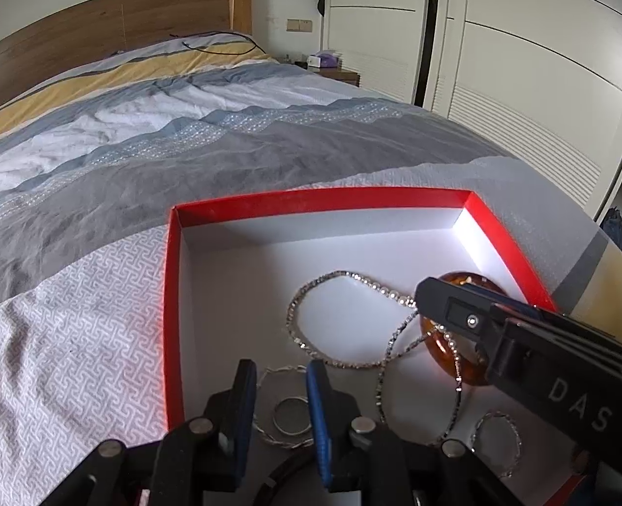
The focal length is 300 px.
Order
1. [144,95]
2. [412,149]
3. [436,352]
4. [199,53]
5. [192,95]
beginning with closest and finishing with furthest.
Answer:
[436,352]
[412,149]
[192,95]
[144,95]
[199,53]

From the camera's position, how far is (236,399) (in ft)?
0.272

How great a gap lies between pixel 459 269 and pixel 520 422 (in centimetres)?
11.0

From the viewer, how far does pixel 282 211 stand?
173 millimetres

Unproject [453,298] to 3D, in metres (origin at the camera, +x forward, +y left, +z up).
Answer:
(0.119, -0.062, -0.018)

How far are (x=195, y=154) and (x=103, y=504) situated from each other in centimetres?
30.8

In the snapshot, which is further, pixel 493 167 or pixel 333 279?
pixel 493 167

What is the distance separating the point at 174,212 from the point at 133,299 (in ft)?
0.188

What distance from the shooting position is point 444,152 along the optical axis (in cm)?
34.4

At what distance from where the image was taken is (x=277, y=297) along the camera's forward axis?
0.163m

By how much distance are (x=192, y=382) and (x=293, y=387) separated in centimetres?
4.6

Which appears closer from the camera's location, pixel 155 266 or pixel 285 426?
pixel 285 426

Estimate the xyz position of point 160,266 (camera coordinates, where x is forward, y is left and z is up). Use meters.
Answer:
(0.172, 0.093, -0.006)

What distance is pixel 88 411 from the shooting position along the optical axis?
4.03 inches

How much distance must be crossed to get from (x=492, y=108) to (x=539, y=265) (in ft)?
3.471

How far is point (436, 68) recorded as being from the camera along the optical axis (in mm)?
1072

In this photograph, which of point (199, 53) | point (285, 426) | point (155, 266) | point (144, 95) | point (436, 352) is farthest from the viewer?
point (199, 53)

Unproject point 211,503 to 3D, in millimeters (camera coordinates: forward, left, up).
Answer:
(85, 38, -99)

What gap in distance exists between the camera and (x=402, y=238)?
0.206 meters

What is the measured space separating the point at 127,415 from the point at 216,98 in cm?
54.0

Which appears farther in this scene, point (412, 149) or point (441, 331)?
point (412, 149)

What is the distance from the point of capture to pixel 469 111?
1023 mm

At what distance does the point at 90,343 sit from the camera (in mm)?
129
